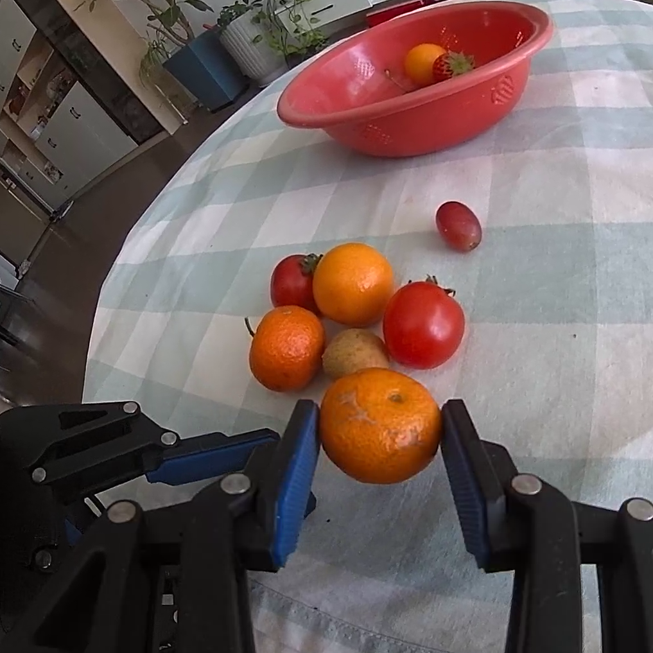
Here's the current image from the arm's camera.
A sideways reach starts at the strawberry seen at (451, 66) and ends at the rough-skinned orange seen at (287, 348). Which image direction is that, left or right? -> Left
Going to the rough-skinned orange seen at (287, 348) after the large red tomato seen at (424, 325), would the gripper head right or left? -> Left
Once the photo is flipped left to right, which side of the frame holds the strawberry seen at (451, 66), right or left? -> Left
